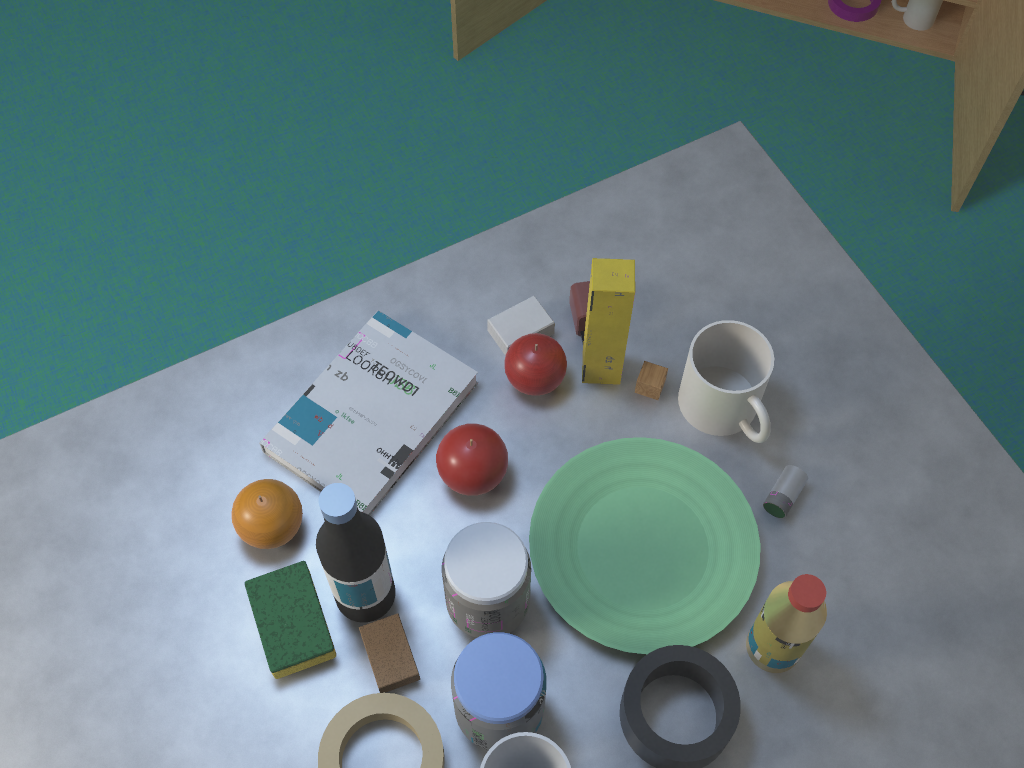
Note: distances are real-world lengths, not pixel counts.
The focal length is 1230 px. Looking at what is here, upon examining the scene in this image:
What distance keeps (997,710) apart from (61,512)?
3.085 ft

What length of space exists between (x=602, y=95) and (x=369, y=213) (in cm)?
55.3

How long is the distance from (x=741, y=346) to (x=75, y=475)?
0.707 meters

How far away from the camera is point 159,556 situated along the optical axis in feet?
4.049

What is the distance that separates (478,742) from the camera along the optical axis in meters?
1.125

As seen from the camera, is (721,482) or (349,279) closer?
(721,482)

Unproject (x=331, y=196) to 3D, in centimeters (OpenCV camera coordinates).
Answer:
(-35.4, -36.7, 241.1)

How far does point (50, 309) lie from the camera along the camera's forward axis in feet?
7.489

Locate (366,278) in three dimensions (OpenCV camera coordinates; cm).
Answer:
(-27.4, -19.9, 231.8)

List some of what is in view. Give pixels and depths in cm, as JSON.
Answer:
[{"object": "jar", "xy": [486, 579], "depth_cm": 110.8}, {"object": "box", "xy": [389, 653], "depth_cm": 116.5}]

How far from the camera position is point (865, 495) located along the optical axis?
1.268 metres

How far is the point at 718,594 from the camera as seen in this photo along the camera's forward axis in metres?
1.204

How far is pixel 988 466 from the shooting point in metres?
1.285

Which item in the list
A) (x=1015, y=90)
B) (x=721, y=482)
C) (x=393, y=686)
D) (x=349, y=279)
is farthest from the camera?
(x=349, y=279)

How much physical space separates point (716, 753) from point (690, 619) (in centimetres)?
13.8

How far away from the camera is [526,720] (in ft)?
3.502

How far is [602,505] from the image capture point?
4.126 feet
